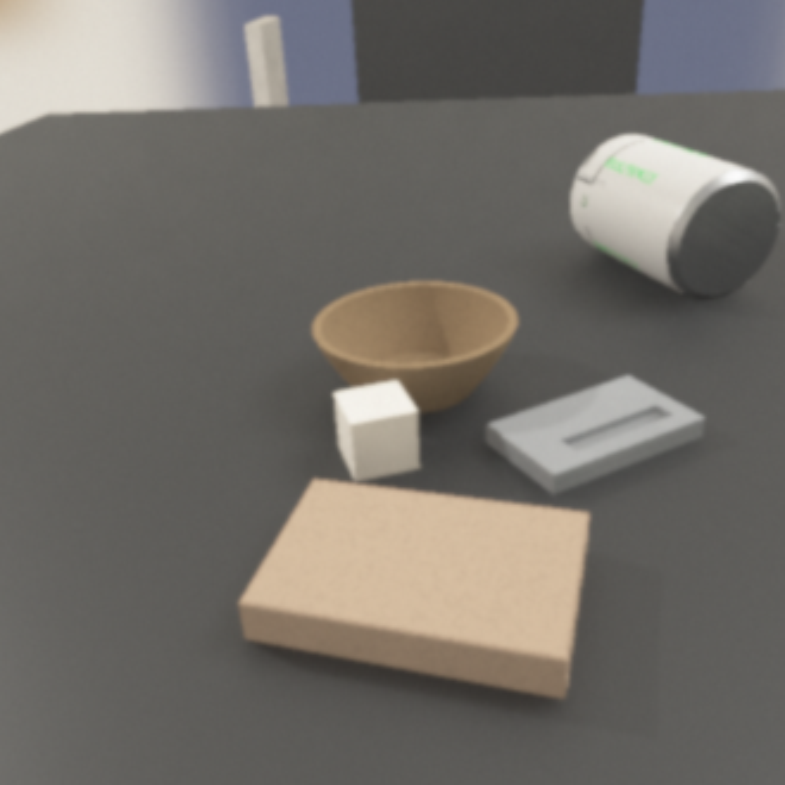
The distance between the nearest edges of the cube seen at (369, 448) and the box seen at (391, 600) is 25 millimetres.
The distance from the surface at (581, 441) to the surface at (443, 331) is 116 millimetres.
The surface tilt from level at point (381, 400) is 0°.
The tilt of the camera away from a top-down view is 61°.
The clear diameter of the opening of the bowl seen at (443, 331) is 93 millimetres.
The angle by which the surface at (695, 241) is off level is 90°.
